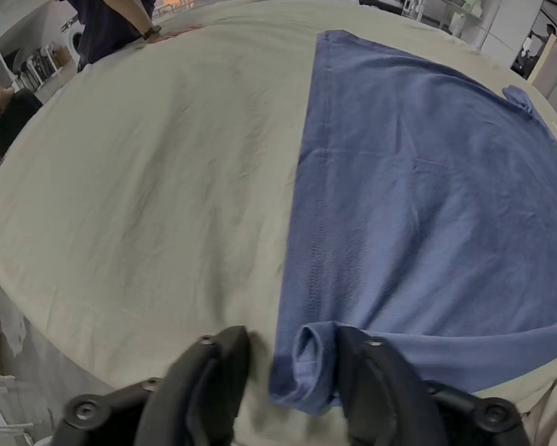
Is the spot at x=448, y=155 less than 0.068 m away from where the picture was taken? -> Nope
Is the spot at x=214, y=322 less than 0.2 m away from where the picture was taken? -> Yep
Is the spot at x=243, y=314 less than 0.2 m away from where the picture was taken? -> Yep
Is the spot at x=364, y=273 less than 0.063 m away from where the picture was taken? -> Nope
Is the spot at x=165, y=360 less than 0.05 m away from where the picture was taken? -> Nope
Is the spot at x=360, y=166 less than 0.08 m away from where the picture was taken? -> Nope
